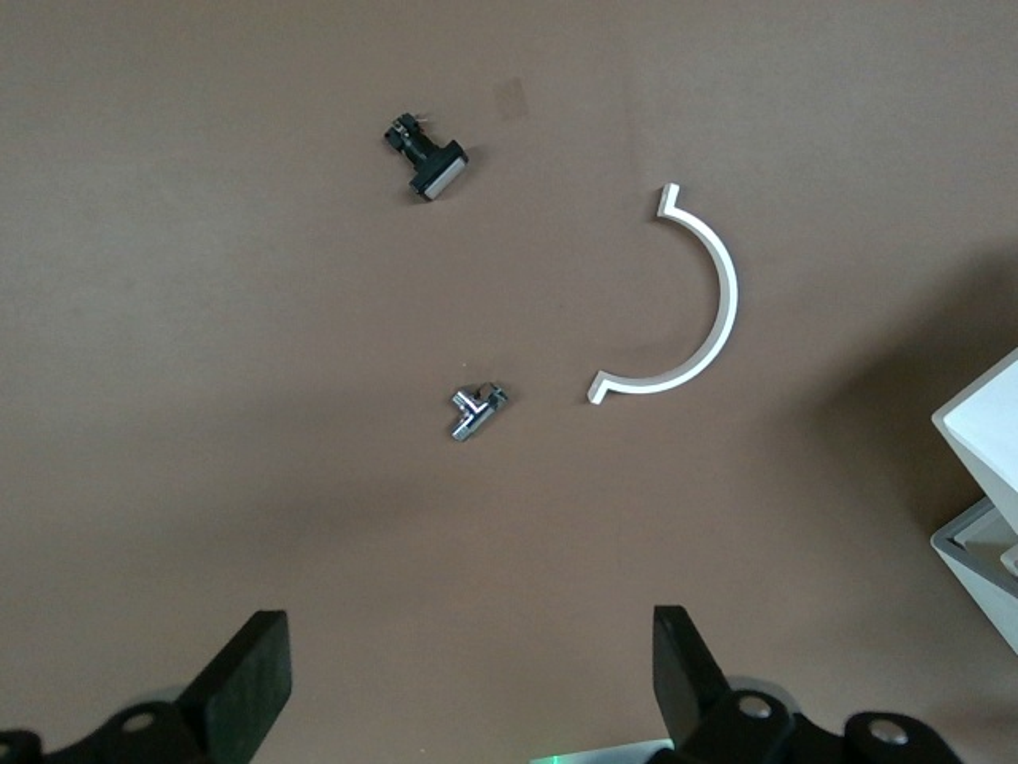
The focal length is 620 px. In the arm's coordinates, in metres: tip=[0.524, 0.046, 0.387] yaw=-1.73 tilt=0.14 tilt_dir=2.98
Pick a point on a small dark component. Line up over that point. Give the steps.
Small dark component: at (436, 166)
Spot straight below the gripper: (501, 358)
Gap right in the picture ≈ -0.046 m
Gap up in the picture ≈ 0.159 m
Picture right, in the arm's axes = (cos(yaw), sin(yaw)) = (cos(-1.73), sin(-1.73)) = (-0.159, -0.987)
Picture up, in the arm's axes = (-sin(yaw), cos(yaw)) = (0.987, -0.159)
Move = gap right × picture right + gap up × picture up = -0.046 × (-0.159, -0.987) + 0.159 × (0.987, -0.159) = (0.164, 0.020) m
Target = tip + move = (0.524, 0.046) + (0.164, 0.020) = (0.688, 0.066) m
Length of the move = √(0.164² + 0.020²) = 0.165 m
Lined up before moving (within 0.02 m)? 0.165 ≥ 0.02, so no
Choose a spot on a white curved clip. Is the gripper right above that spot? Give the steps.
White curved clip: at (606, 382)
Spot straight below the gripper: (501, 358)
Gap right in the picture ≈ 0.090 m
Gap up in the picture ≈ -0.021 m
Picture right, in the arm's axes = (cos(yaw), sin(yaw)) = (cos(-1.73), sin(-1.73)) = (-0.159, -0.987)
Picture up, in the arm's axes = (-sin(yaw), cos(yaw)) = (0.987, -0.159)
Move = gap right × picture right + gap up × picture up = 0.090 × (-0.159, -0.987) + (-0.021) × (0.987, -0.159) = (-0.035, -0.085) m
Target = tip + move = (0.524, 0.046) + (-0.035, -0.085) = (0.489, -0.039) m
Length of the move = √((-0.035)² + (-0.085)²) = 0.092 m
Lined up (within 0.02 m)? 0.092 ≥ 0.02, so no
